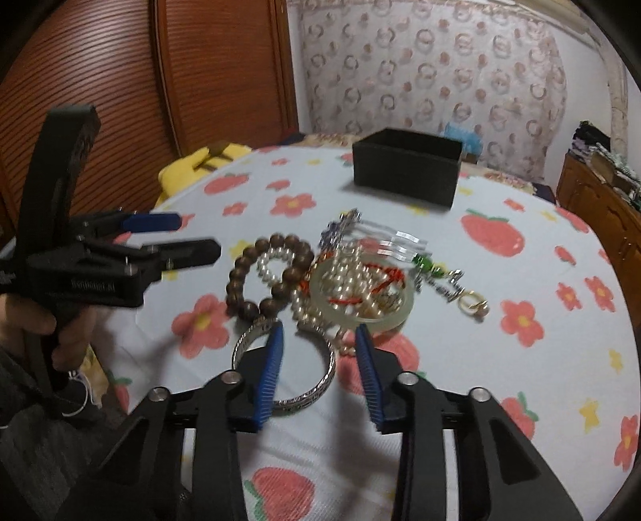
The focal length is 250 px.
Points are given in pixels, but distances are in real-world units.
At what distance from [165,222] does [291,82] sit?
2.359 metres

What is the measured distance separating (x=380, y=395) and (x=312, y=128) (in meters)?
2.552

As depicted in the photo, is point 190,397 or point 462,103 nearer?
point 190,397

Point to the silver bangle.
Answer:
(316, 394)

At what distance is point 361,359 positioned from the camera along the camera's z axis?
0.100 m

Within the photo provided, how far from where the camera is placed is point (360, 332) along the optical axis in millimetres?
112

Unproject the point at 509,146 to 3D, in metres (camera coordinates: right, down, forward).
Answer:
(1.532, -0.997, 1.350)

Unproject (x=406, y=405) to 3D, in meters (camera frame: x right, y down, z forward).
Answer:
(0.028, 0.044, 0.068)

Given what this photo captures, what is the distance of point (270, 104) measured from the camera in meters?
1.093

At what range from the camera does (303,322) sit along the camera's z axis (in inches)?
6.13

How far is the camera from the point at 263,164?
40.6 cm

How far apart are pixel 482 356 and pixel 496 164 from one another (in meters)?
2.159

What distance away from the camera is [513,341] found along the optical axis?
5.01 inches

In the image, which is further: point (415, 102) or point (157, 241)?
point (415, 102)

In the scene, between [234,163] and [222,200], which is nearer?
[222,200]

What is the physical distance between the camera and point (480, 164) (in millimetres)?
1608

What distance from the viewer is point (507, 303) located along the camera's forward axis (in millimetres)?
150

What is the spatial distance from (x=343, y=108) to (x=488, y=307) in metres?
2.299
